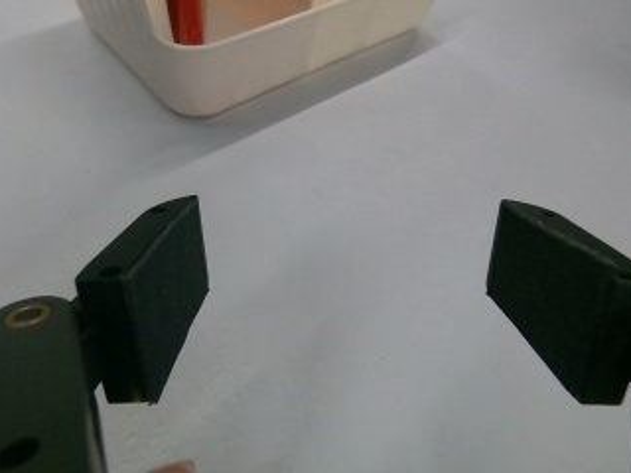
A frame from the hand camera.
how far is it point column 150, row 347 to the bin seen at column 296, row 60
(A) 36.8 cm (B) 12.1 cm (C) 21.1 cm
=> C
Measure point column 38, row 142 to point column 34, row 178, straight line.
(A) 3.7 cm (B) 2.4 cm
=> B
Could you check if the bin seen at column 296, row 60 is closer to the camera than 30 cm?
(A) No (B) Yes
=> B
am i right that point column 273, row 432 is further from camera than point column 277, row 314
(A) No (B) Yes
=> A
